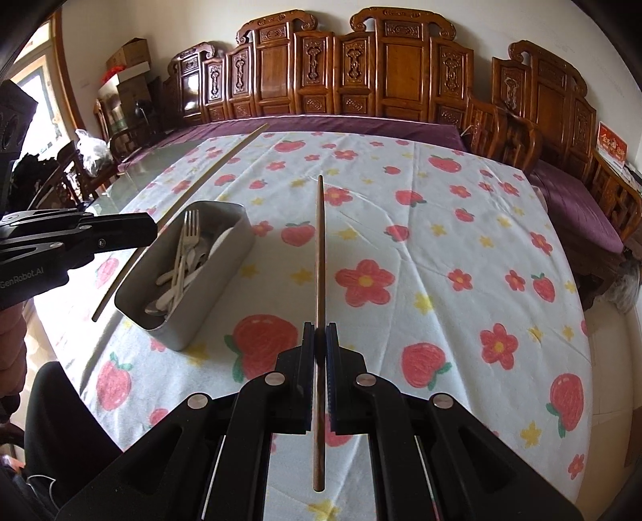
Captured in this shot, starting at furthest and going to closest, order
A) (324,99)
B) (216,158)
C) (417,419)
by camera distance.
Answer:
1. (324,99)
2. (216,158)
3. (417,419)

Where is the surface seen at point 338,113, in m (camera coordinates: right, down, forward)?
(0.102, -0.830, 1.110)

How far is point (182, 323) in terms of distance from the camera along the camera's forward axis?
0.236 metres

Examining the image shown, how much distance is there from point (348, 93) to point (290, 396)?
1.349 meters

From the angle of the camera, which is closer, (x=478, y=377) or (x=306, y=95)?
(x=478, y=377)

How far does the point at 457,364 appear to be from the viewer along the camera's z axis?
214 mm

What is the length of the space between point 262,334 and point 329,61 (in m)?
1.339

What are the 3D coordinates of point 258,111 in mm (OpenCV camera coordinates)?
(-369, -960, 1231)

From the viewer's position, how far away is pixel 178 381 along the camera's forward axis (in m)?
0.225

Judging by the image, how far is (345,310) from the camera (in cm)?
26.9

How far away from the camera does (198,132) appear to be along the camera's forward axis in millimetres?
1227

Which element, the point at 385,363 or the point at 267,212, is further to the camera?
the point at 267,212

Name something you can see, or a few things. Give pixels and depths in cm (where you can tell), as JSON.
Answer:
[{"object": "darker chopstick", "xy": [320, 248]}, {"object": "grey utensil box", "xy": [224, 256], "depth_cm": 28.9}]

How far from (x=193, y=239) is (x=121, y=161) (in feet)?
5.432

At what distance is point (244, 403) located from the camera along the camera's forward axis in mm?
66

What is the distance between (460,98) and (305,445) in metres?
1.359

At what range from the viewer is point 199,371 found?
0.763 ft

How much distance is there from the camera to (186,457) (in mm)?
43
